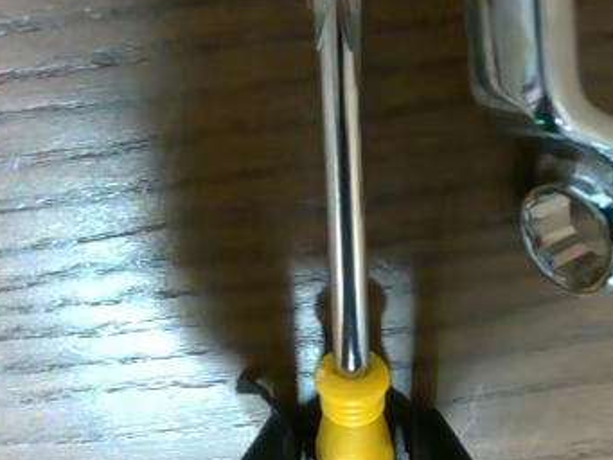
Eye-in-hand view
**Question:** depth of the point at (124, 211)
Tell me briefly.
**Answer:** Close to 0.078 m.

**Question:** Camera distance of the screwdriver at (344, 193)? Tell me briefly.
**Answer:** Approximately 0.075 m.

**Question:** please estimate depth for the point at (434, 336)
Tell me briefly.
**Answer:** About 0.087 m.

